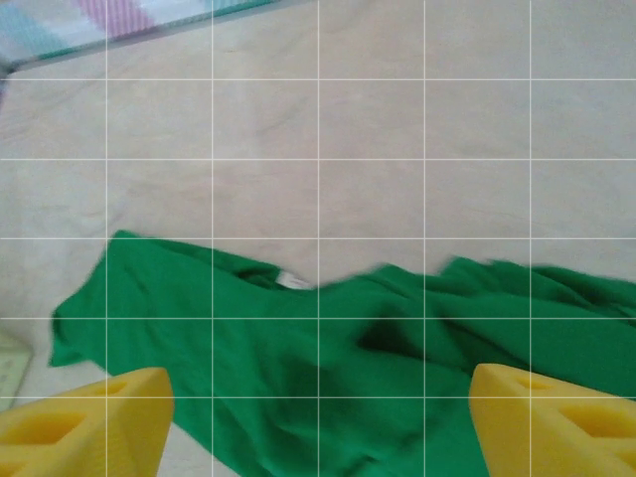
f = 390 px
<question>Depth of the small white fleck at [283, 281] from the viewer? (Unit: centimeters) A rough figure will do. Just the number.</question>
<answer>33</answer>
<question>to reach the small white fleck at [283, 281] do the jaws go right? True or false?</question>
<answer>False</answer>
